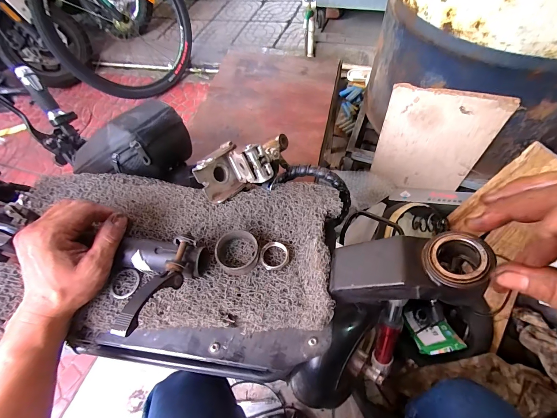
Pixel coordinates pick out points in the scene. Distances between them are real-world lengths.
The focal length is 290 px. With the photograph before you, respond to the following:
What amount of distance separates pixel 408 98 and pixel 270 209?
1.474ft

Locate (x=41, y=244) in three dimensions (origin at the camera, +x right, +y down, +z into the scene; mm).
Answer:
(-234, 35, 282)

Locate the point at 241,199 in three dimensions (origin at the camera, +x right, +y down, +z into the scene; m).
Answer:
(-0.051, -0.013, 0.394)

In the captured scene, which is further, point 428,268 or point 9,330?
point 9,330

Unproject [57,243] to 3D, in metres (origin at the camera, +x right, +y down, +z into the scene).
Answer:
(-0.221, 0.035, 0.286)

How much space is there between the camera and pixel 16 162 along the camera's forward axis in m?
1.393

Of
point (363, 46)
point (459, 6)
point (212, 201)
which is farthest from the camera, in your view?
point (363, 46)

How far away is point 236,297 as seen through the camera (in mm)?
324

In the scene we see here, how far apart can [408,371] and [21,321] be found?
76.3 cm

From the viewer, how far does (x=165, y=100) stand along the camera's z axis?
141.6 centimetres

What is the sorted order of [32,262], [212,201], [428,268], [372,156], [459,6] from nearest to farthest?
[428,268] < [32,262] < [212,201] < [459,6] < [372,156]

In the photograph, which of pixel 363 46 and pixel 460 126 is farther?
pixel 363 46

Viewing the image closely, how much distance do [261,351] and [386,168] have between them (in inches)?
25.91

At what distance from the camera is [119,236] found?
0.325 m

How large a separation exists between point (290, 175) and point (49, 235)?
0.304 metres

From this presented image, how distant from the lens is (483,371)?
63.0 centimetres

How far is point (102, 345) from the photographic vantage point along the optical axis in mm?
334

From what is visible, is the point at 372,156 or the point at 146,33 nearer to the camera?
the point at 372,156

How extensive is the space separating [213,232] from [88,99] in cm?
170.4

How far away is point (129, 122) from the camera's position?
438 mm

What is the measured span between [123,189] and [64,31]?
1764 millimetres

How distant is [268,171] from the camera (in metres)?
0.382

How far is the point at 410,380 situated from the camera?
690mm
